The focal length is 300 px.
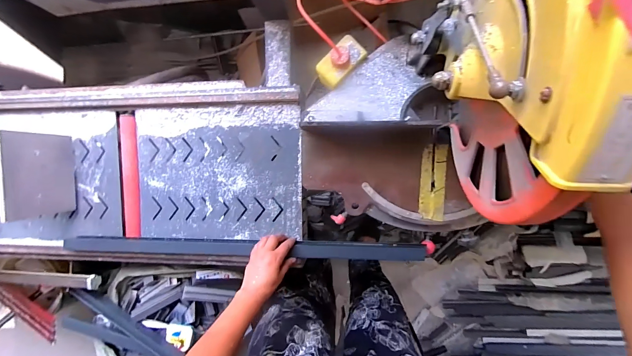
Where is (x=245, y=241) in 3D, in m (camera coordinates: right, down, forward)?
(-0.168, 0.149, 0.698)

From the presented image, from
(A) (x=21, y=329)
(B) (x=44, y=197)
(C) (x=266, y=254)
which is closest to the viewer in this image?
(C) (x=266, y=254)

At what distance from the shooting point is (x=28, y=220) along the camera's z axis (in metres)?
0.758

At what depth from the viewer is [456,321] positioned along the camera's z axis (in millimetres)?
1327

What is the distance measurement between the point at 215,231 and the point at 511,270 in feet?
4.141

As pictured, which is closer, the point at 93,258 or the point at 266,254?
the point at 266,254

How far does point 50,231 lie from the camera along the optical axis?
0.771m

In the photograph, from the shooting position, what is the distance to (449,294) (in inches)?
52.15

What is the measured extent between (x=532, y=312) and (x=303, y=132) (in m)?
1.295

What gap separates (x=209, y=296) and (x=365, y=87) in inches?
26.49

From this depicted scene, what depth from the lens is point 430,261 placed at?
52.23 inches

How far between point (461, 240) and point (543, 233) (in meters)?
0.796

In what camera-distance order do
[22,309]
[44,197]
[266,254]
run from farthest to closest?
1. [22,309]
2. [44,197]
3. [266,254]

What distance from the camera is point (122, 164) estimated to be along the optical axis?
72.9cm

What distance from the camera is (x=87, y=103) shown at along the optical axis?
72.1 cm

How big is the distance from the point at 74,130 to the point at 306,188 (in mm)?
601

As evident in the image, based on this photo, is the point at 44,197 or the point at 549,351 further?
the point at 549,351

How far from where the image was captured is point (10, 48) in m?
0.832

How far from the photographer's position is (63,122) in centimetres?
74.4

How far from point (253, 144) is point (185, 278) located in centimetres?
44.0

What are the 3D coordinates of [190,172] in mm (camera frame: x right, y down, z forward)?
(-300, -12, 705)

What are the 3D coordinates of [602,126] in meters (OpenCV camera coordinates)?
(0.178, -0.032, 0.185)
